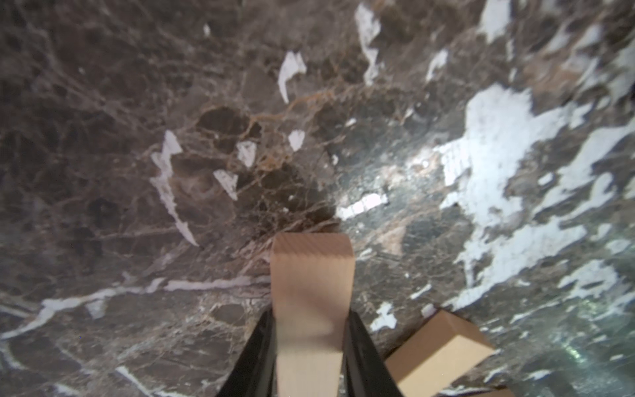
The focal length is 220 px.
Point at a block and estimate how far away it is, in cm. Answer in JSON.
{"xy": [312, 259], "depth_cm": 7.5}
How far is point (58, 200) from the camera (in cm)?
7.7
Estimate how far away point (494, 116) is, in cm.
7.5
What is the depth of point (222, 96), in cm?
6.7
